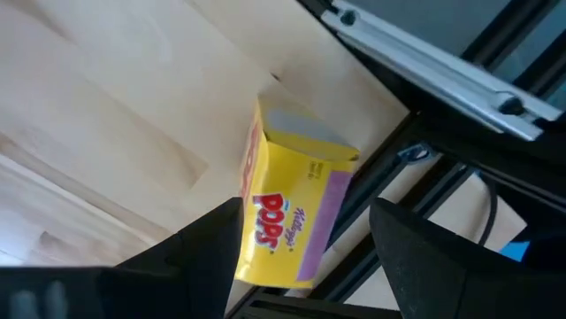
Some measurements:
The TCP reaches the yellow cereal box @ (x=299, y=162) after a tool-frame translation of 4 mm left, 16 mm up and 11 mm forward.
